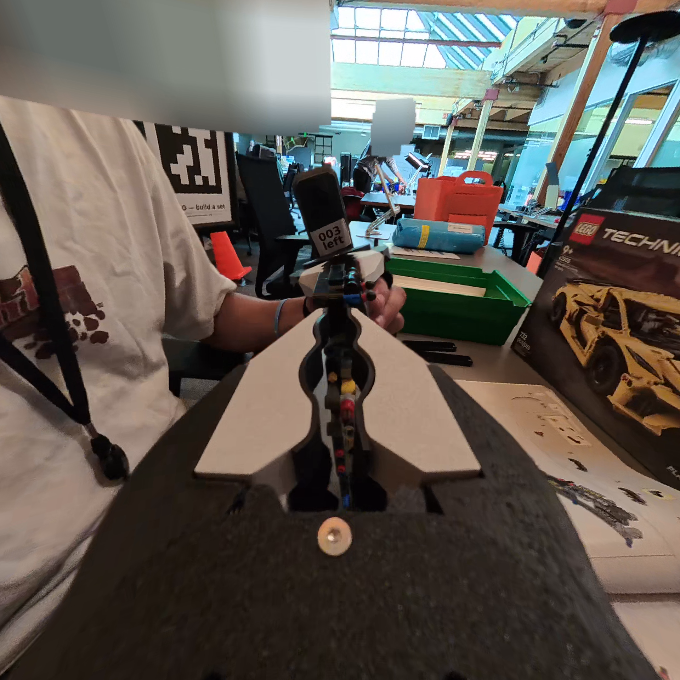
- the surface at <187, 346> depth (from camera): 52.5 cm
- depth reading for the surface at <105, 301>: 26.4 cm
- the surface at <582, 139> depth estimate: 482.4 cm
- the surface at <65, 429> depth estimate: 23.6 cm
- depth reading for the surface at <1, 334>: 19.2 cm
